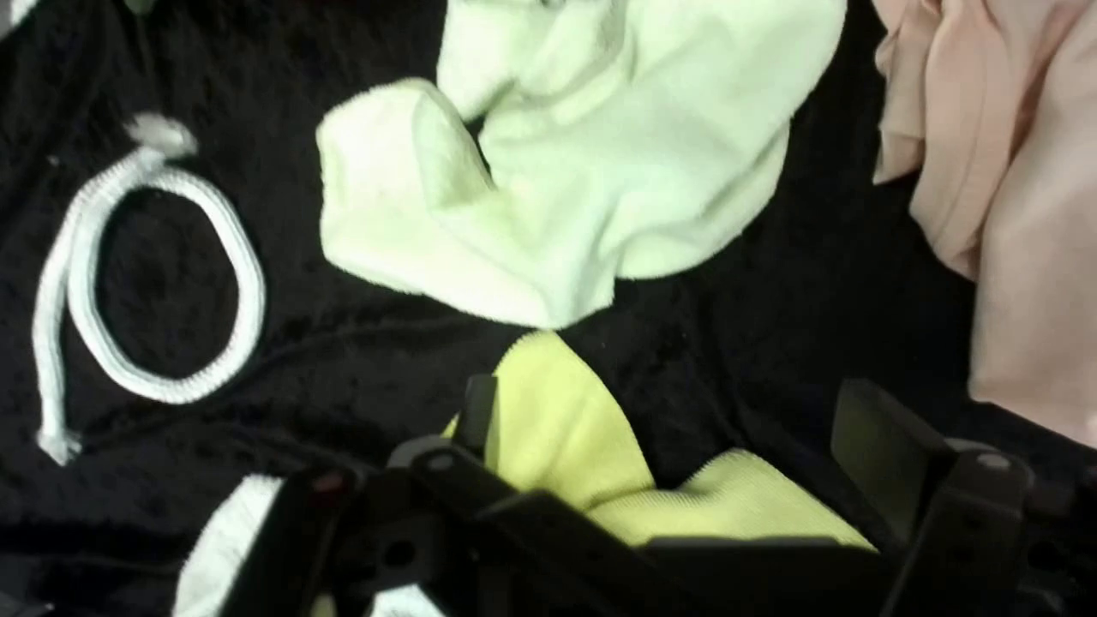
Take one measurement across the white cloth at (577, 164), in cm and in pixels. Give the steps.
Actual span ≈ 22.3 cm
Endpoints: (322, 164), (782, 164)
Apparent span = 782 − 322 = 460 px
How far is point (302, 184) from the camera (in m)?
0.342
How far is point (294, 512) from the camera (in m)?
0.099
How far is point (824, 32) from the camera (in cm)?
24.0
